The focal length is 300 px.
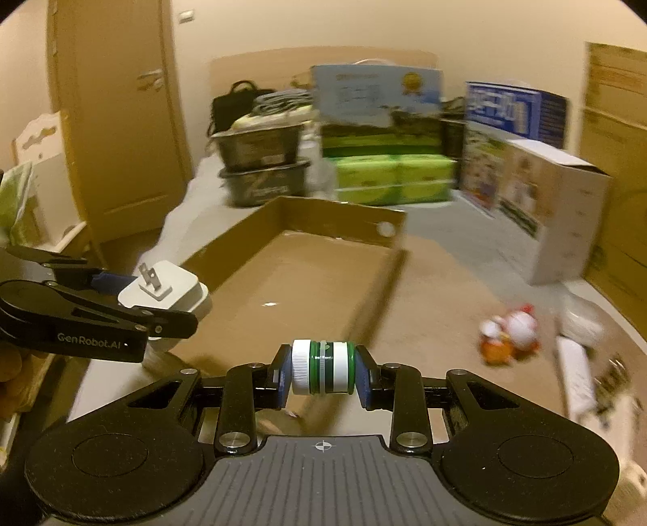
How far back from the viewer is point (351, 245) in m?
0.46

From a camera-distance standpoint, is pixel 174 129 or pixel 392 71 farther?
pixel 174 129

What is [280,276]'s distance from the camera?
1.333ft

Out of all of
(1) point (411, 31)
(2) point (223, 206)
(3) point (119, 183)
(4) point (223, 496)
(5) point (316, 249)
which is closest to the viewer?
(4) point (223, 496)

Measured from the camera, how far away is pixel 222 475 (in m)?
0.05

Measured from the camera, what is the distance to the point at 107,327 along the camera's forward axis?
0.12 m

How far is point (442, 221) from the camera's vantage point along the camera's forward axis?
0.53m

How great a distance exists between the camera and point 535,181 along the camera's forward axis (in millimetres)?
316

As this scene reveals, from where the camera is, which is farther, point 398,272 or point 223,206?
point 223,206

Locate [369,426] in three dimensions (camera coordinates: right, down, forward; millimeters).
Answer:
(40, 121, 228)

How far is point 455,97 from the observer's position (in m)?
1.32

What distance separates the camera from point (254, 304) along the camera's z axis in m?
0.36

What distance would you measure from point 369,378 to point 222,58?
1.76 metres

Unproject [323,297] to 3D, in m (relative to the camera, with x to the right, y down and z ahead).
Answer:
(0.002, 0.022, 0.367)

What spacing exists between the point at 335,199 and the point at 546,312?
0.43m

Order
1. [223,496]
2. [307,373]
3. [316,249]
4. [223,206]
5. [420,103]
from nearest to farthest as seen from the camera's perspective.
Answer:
[223,496]
[307,373]
[316,249]
[420,103]
[223,206]

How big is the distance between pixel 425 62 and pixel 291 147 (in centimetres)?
149.0

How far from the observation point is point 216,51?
1234 millimetres

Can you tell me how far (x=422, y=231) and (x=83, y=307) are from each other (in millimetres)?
494

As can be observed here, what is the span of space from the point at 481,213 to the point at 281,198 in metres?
0.41

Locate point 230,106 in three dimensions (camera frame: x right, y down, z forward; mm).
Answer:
(-466, -883, 1312)

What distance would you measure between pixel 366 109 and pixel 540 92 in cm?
34.1

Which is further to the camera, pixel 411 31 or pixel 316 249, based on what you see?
pixel 411 31
